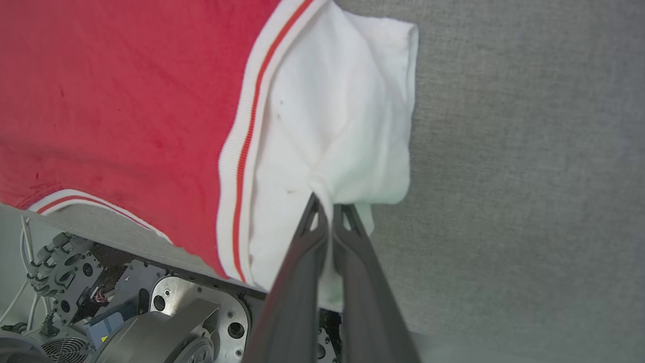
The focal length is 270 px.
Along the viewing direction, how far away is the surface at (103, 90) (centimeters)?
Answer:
16.4 cm.
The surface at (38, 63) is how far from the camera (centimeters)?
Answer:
17.3 cm.
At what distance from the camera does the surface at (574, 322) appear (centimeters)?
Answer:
12.8 cm.
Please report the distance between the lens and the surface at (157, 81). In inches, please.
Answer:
6.0 in.
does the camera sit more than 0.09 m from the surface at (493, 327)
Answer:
Yep.
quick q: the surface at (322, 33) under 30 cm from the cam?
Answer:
Yep.
